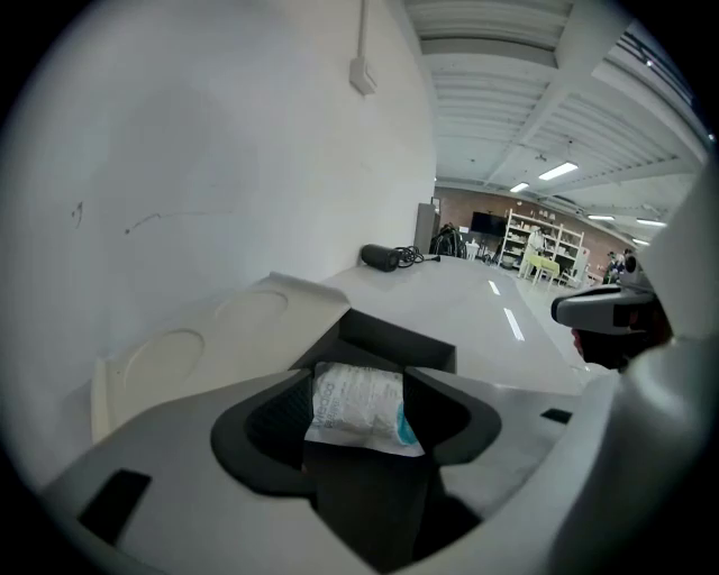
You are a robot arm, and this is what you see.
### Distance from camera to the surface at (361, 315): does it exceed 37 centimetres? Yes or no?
no

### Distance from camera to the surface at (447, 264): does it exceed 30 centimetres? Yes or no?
yes

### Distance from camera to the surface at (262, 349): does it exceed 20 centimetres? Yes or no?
no

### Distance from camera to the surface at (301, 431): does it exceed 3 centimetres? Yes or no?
yes

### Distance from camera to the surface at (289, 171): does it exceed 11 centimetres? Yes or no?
yes

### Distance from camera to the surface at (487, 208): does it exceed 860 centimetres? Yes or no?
no

